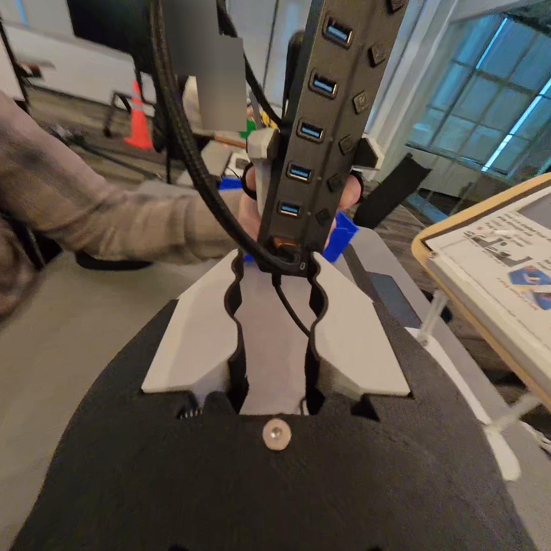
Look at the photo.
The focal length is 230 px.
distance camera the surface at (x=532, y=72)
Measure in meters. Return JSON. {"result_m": 3.976}
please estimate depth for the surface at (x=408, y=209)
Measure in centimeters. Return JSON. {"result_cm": 398.3}
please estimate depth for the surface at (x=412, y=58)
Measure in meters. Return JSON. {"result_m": 3.939}
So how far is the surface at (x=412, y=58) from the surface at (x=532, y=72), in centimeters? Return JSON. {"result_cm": 210.6}
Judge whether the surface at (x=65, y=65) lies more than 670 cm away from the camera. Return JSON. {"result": false}
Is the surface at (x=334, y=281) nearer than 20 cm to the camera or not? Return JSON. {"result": true}
